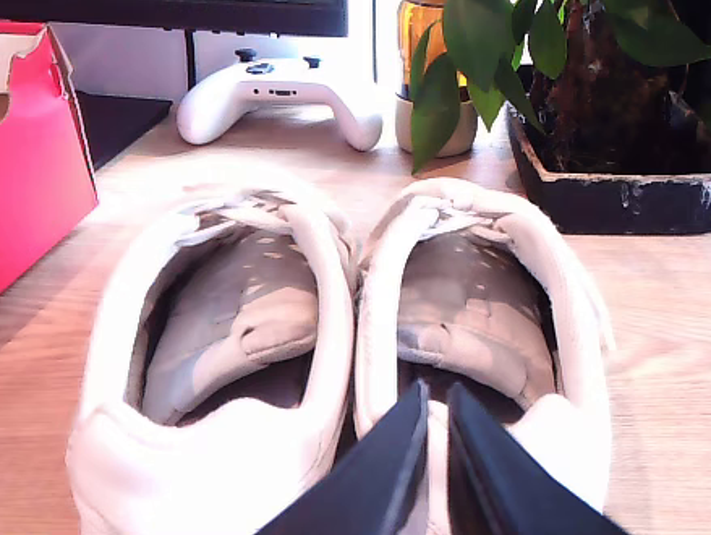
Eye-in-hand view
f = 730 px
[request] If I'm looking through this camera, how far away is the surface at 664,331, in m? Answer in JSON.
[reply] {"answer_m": 0.359}
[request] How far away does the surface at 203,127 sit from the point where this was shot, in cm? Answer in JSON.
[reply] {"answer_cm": 56.6}
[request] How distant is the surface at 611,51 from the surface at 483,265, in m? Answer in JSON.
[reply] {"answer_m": 0.248}
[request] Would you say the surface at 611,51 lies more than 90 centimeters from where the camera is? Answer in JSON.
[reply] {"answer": false}
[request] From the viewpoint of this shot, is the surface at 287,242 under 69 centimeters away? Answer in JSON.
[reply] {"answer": true}
